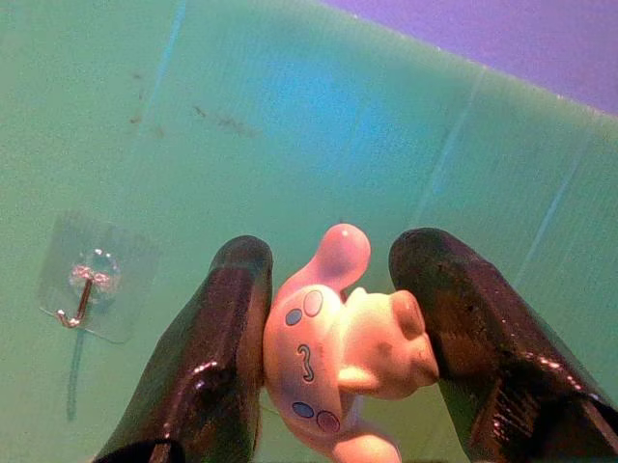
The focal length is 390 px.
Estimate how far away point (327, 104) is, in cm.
13.1
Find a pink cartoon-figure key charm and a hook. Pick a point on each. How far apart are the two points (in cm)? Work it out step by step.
Pink cartoon-figure key charm: at (333, 351), depth ≈ 7.5 cm
Hook: at (70, 323), depth ≈ 14.9 cm
Offset in the image plane ≈ 9.7 cm
Depth offset = 14.9 - 7.5 = 7.4 cm
Total distance = √(offset in the image plane² + depth offset²) = √(9.7² + 7.4²) = 12.2 cm
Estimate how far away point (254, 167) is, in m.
0.136
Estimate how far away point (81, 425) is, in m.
0.153
